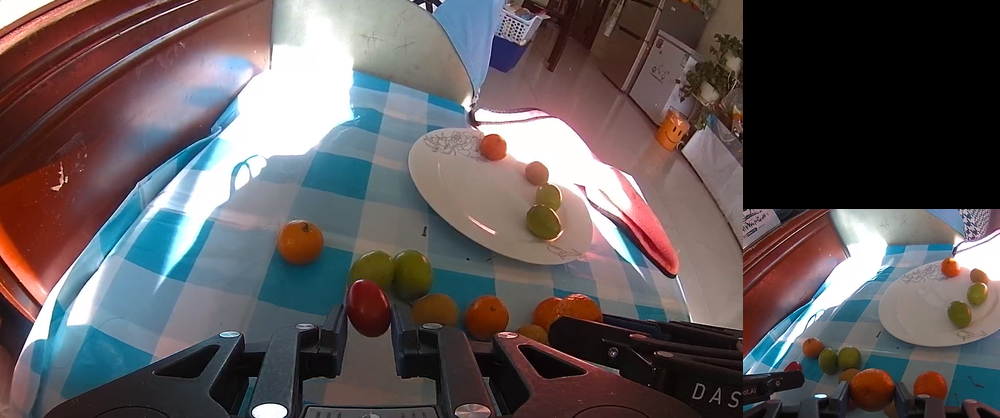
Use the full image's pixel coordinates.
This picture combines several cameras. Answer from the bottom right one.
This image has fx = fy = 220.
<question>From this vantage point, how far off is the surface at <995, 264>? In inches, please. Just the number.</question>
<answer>12.2</answer>
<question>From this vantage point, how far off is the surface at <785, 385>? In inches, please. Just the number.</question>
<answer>6.6</answer>
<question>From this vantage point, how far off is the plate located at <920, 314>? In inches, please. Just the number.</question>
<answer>11.6</answer>
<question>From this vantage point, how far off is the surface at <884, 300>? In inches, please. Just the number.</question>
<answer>13.2</answer>
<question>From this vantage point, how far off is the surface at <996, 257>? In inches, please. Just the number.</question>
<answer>12.5</answer>
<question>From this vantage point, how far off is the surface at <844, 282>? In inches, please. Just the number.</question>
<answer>19.0</answer>
